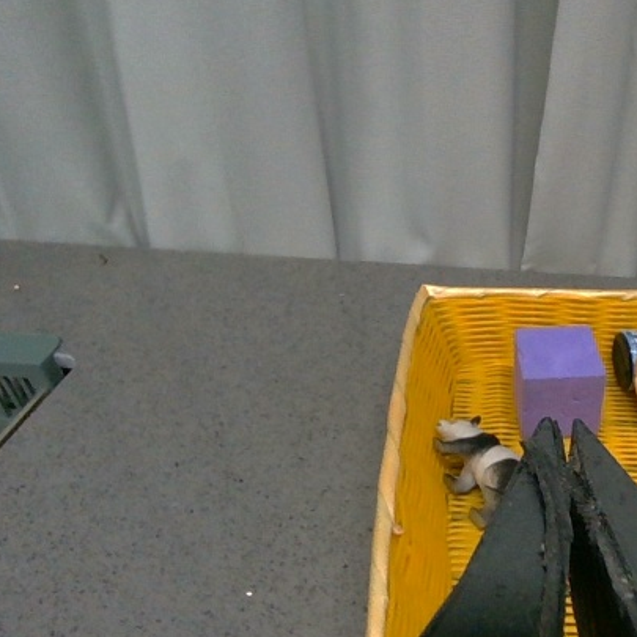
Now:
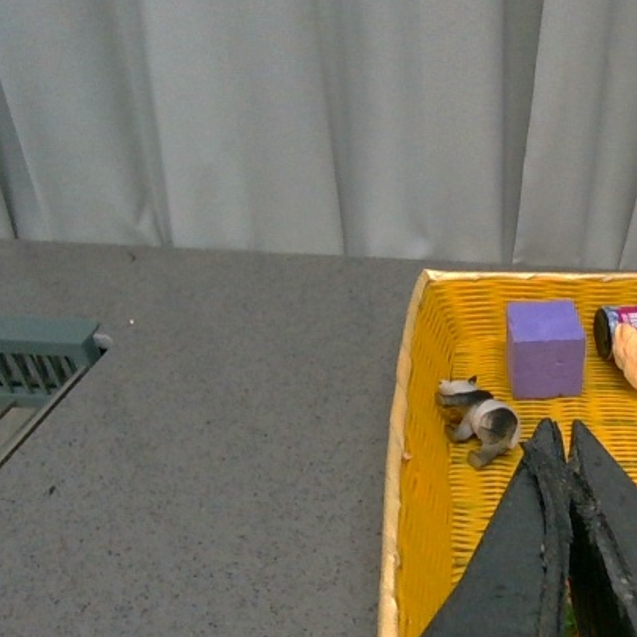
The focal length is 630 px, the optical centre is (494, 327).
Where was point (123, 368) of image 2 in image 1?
[84, 396]
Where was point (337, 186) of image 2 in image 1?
[328, 184]
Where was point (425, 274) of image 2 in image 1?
[424, 290]
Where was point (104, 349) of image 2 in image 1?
[67, 370]
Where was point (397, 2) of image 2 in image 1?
out of view
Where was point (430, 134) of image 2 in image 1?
[431, 129]
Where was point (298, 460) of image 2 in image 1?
[276, 512]
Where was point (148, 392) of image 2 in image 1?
[111, 425]
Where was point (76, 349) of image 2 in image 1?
[34, 371]
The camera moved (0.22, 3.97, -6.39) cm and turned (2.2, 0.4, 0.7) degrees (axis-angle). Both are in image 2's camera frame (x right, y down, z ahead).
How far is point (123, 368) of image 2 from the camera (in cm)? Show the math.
In image 1: (84, 396)
Lens distortion: small
Without the rotation = (84, 396) rotated by (-2.2, -0.4, -0.7) degrees = (77, 426)
Parallax in y = 426 - 368 = 58 px
Pixels from centre = 426 - 327 = 99 px
Depth = (focal length * move down - pixels from centre * move ahead) / parallax = (630 * 3.97 - 99 * (-6.39)) / 58 = (2501.1 - (-632.61)) / 58 = 3133.71 / 58 = 54.0 cm
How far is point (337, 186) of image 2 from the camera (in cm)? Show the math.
In image 1: (328, 184)
Lens distortion: small
Without the rotation = (328, 184) rotated by (-2.2, -0.4, -0.7) degrees = (323, 211)
Parallax in y = 211 - 186 = 25 px
Pixels from centre = 211 - 327 = -116 px
Depth = (focal length * move down - pixels from centre * move ahead) / parallax = (630 * 3.97 - (-116) * (-6.39)) / 25 = (2501.1 - 741.24) / 25 = 1759.86 / 25 = 70.4 cm
